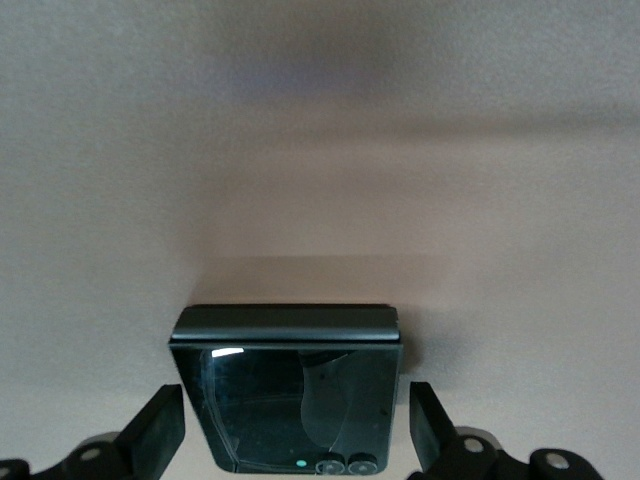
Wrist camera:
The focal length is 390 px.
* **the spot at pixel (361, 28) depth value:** 8.2cm
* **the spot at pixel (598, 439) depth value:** 16.7cm
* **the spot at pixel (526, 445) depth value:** 17.1cm
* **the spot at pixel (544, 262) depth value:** 11.5cm
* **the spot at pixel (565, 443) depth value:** 16.9cm
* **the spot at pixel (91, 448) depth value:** 10.5cm
